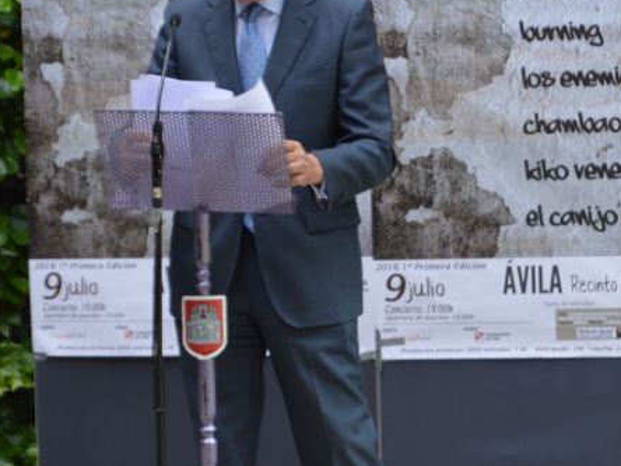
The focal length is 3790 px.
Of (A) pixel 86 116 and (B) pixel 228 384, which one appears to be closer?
(B) pixel 228 384

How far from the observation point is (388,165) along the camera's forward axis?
8846mm

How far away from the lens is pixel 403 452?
11.0 m

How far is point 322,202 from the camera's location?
864cm

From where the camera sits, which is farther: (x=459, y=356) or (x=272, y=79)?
(x=459, y=356)

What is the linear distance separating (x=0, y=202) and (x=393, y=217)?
1.68 meters

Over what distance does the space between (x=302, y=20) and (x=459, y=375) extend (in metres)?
2.30

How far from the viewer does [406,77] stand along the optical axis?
1086cm

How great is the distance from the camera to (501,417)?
1093 cm

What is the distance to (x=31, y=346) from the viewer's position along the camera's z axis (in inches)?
472

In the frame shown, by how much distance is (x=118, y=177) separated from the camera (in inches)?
327

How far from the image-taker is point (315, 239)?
8900 mm

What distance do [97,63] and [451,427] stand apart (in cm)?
151

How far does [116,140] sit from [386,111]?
95 cm

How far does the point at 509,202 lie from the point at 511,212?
0.09ft

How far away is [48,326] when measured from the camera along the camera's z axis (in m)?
11.4

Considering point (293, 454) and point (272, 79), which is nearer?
point (272, 79)

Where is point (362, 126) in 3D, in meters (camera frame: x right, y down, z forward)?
(0.12, -0.25, 8.82)

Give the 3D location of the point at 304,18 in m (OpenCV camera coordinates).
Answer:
(-0.01, -0.50, 8.89)

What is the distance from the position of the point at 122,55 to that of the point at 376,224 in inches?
36.5

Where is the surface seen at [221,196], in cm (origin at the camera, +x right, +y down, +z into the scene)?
(-19, -8, 817)
